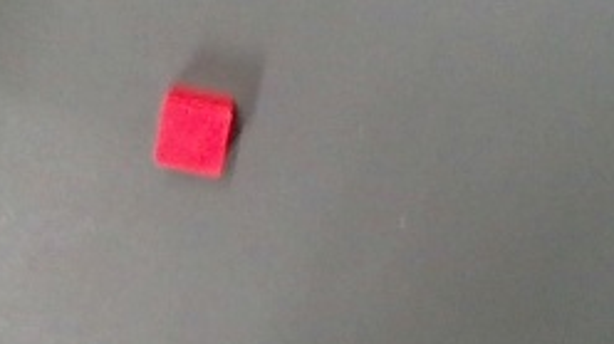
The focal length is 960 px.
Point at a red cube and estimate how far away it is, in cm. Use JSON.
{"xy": [196, 117], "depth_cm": 49.4}
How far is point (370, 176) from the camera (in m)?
0.541
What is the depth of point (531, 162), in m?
0.534
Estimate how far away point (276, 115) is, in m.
0.529
